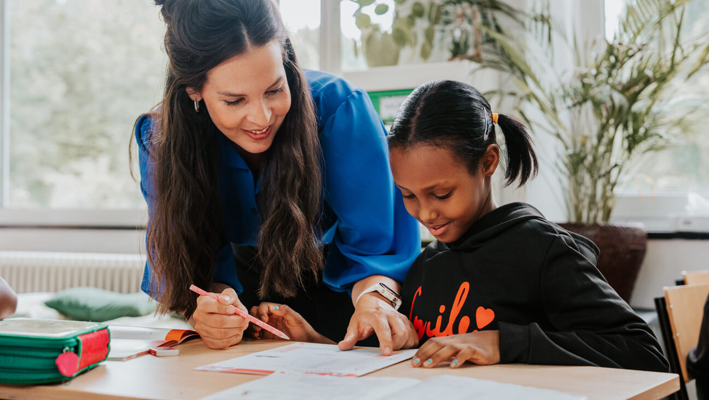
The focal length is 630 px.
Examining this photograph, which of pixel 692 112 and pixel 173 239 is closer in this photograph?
pixel 173 239

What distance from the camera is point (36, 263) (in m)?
3.13

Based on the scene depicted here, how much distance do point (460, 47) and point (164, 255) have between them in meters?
1.55

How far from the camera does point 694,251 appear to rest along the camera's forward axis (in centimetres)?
225

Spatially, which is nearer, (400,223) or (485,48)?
(400,223)

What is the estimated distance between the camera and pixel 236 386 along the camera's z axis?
0.72 m

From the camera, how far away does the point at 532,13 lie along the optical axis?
2.40 meters

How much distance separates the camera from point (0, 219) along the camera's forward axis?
3604 millimetres

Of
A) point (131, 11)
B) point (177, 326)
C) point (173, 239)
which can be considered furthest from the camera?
point (131, 11)

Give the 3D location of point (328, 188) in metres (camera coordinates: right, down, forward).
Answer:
(-0.05, -0.02, 1.28)

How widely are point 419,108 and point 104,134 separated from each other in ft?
9.29

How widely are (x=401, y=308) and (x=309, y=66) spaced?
79.7 inches

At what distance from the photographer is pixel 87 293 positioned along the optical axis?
2715 millimetres

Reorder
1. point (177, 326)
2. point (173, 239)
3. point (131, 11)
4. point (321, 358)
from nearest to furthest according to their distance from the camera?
point (321, 358) < point (173, 239) < point (177, 326) < point (131, 11)

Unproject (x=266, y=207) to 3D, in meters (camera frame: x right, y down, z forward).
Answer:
(-0.18, 0.02, 1.28)

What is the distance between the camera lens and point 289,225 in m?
1.23

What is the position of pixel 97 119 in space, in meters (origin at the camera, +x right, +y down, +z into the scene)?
(-1.44, -0.45, 3.53)

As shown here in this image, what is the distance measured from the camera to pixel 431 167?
1.07 m

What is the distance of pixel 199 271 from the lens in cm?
128

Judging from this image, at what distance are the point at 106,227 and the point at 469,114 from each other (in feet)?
8.90

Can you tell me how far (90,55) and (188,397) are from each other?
3269 mm

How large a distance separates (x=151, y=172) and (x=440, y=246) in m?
0.62

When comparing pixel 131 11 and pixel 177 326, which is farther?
pixel 131 11
